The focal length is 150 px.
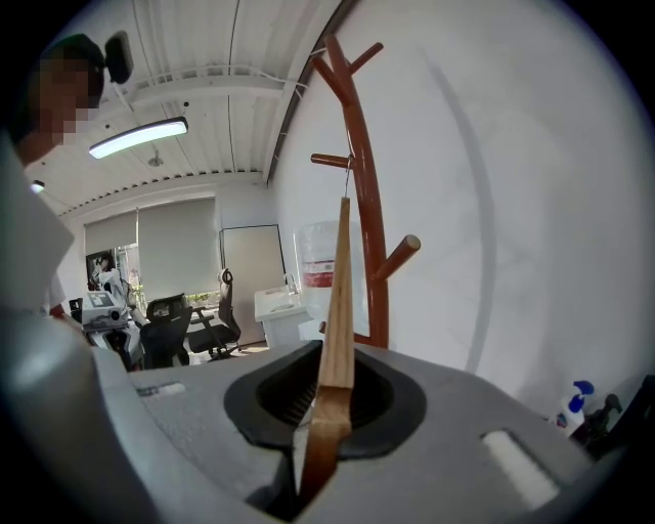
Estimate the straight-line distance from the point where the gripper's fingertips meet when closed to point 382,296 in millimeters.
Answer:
139

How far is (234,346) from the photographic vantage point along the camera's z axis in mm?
1817

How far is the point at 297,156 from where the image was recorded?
130.5 centimetres

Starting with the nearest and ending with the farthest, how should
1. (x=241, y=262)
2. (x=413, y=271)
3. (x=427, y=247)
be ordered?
(x=427, y=247) < (x=413, y=271) < (x=241, y=262)

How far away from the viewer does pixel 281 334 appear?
1137mm

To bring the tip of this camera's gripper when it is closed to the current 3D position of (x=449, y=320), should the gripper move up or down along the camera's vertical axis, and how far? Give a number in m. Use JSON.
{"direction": "down", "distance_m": 0.109}

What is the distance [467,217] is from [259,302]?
1.65 metres

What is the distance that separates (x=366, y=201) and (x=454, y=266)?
318mm

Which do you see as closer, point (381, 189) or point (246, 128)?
point (381, 189)

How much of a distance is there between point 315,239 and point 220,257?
2.55 metres

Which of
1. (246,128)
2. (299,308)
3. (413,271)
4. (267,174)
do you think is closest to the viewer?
(413,271)

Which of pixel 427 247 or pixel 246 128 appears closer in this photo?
pixel 427 247

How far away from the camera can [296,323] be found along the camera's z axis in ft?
3.85

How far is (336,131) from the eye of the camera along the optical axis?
0.70 meters

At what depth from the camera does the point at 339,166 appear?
0.23 m

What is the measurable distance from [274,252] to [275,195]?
1.02 metres

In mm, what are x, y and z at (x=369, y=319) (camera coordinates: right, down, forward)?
(64, 88, 227)

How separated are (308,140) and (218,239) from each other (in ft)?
7.68

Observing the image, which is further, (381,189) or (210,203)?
(210,203)

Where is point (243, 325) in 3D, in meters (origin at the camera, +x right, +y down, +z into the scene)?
(-1.280, 0.939, 2.044)

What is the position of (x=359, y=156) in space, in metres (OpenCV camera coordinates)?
(0.045, -0.157, 0.198)

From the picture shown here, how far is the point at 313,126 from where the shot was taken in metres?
0.93

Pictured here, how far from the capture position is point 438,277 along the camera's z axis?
1.252ft

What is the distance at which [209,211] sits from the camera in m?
2.44

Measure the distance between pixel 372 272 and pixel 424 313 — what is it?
0.36m

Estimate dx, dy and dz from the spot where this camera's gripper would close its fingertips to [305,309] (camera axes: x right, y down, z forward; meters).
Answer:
(-0.179, 0.319, 1.094)

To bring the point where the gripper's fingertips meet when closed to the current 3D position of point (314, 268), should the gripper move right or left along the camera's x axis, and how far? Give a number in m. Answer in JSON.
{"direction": "left", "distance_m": 0.046}
